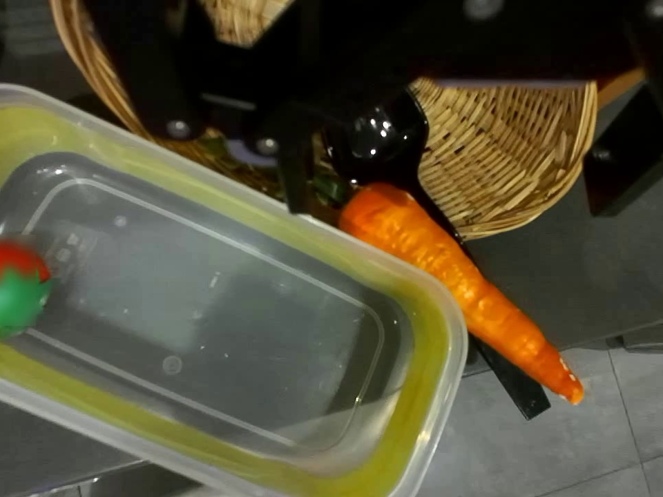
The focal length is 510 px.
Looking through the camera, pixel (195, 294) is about 30.6 cm away.
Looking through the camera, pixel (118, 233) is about 30.4 cm away.
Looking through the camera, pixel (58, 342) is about 29.4 cm away.
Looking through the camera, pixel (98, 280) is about 30.1 cm away.
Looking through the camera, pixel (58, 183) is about 30.0 cm away.
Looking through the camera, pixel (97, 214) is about 30.3 cm away.
